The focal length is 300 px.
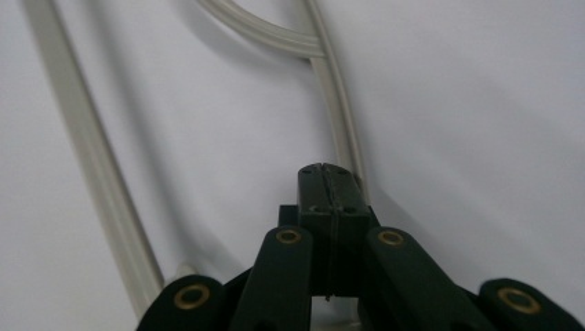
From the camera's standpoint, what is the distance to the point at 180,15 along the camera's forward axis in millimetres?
135

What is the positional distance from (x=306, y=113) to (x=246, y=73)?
0.032 meters

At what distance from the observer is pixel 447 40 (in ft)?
0.417

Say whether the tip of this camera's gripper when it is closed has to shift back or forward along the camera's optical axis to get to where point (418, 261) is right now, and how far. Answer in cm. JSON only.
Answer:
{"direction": "back", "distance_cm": 5.3}

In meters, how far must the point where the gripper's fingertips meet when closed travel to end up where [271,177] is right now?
0.018

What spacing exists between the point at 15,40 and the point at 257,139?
12.1 cm

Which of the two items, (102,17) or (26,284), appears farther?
(102,17)

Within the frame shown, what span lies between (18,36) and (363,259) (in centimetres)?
17.5

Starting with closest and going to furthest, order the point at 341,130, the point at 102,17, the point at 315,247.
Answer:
the point at 315,247 → the point at 341,130 → the point at 102,17

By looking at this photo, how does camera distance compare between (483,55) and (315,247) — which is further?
(483,55)

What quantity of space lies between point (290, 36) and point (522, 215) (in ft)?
0.356

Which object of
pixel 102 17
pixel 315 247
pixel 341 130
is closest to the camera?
pixel 315 247

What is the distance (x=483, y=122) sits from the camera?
11.9 centimetres

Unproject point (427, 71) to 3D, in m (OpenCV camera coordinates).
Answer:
(0.056, -0.039, 0.125)

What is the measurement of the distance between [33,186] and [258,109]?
96mm

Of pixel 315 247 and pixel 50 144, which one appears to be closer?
pixel 315 247

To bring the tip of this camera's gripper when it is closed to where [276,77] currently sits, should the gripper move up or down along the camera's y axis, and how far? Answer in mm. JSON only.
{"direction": "up", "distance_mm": 43}

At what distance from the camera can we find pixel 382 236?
0.069 m

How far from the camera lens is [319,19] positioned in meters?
0.127

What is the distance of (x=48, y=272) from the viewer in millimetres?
113

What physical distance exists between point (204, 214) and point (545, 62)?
152 mm

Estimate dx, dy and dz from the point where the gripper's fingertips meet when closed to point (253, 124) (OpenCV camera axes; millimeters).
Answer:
(-25, -23, 10)

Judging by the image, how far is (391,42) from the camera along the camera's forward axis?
5.04 inches

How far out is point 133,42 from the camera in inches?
5.25

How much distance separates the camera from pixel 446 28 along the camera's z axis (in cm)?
12.9

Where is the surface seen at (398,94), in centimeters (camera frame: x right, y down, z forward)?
(4.3, -2.9, 12.3)

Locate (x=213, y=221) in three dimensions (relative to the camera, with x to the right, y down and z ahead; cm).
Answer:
(-3.0, 2.1, 11.4)
